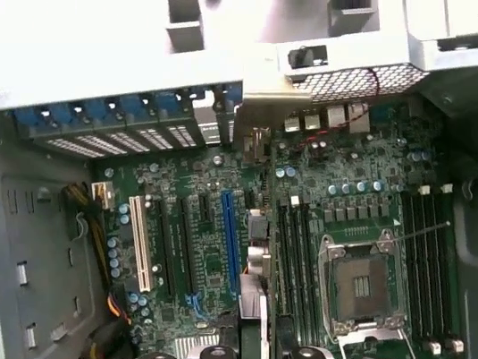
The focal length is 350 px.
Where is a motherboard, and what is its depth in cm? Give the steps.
Position in the image: (354, 203)
Edges: (111, 273), (454, 240)
Apparent span = √((454 − 111)² + (273 − 240)²) = 345 px
Physical span ≈ 31.7 cm
Distance from the camera = focal length × physical span / apparent span = 350 × 31.7 / 345 = 32.2 cm
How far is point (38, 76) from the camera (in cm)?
17.1
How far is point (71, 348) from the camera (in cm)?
25.5
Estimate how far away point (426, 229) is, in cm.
32.2
